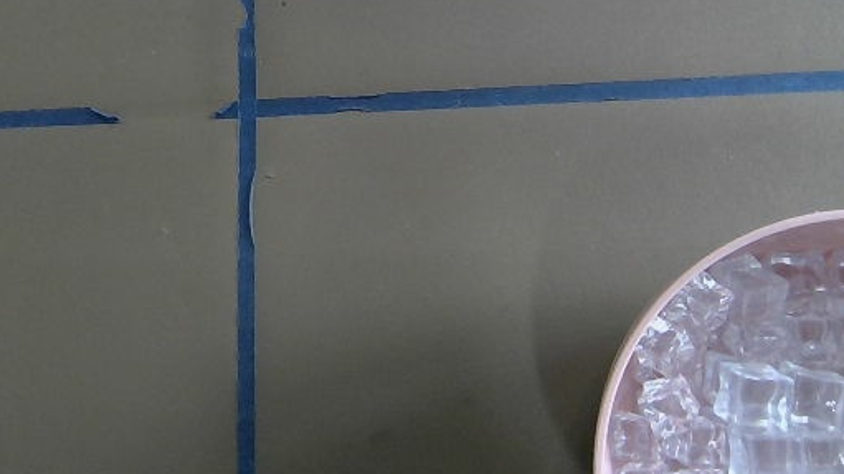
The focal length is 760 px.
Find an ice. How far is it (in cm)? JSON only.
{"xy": [753, 392], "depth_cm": 32.1}
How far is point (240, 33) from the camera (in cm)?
42.5
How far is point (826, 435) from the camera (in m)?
0.317
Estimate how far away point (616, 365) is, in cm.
28.9
